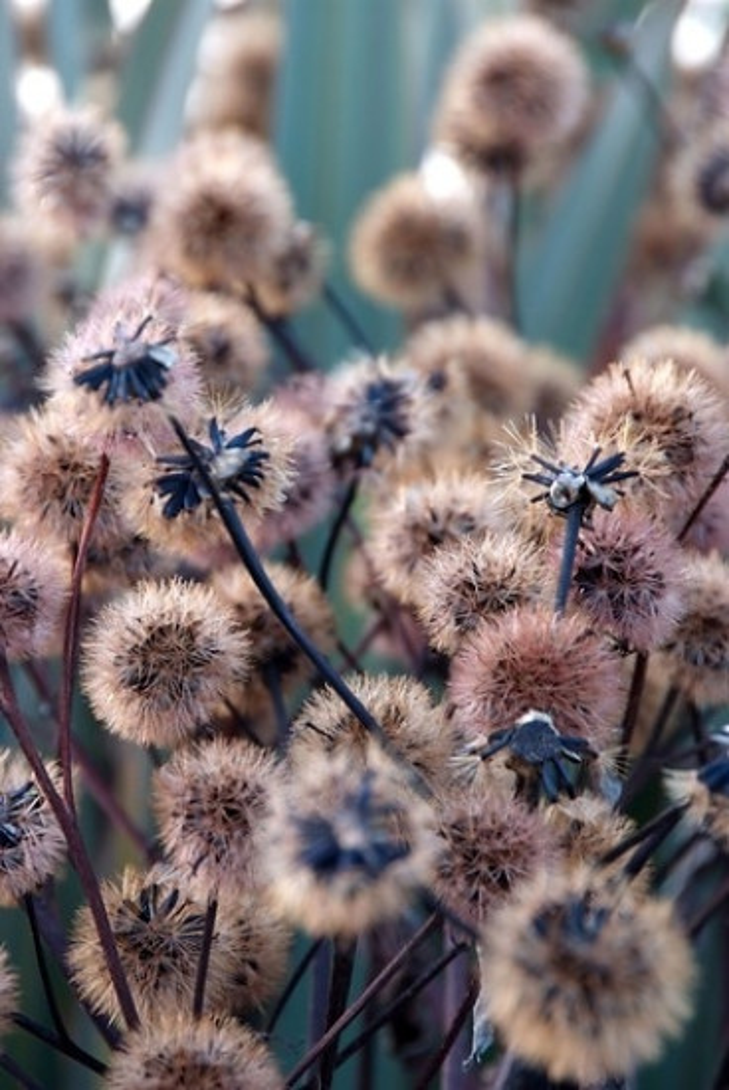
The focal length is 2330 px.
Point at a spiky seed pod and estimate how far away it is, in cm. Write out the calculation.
Pixel: (347, 847)
Edge pixels: (313, 934), (379, 762)
Size in pixels = √((379 − 313)² + (934 − 762)²) = 184 px
True size ≈ 2.5 cm
Distance = focal length × true size ÷ size in pixels = 2330 × 2.5 ÷ 184 = 31.7 cm
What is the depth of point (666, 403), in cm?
41.1
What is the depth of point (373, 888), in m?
0.311
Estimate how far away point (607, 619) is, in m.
0.379
